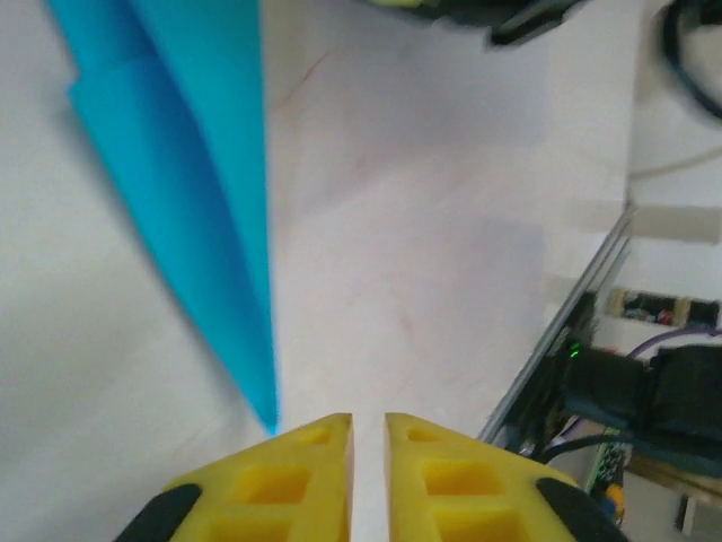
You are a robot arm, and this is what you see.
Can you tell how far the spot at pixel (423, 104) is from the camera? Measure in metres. Roughly 0.175 m from the viewpoint.
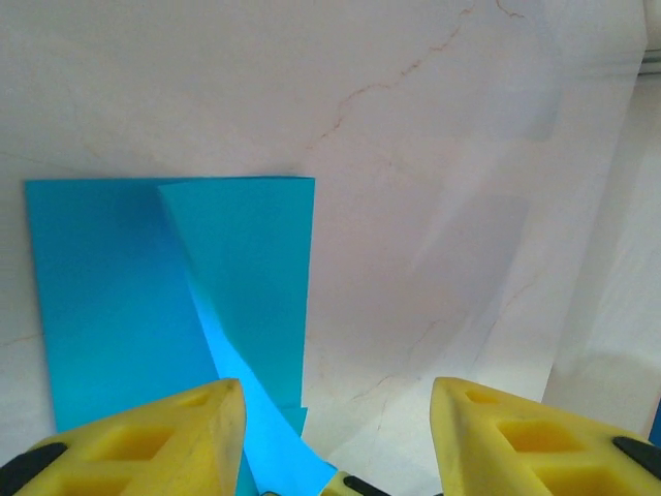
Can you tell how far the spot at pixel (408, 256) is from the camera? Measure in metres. Roughly 0.239 m from the viewpoint.
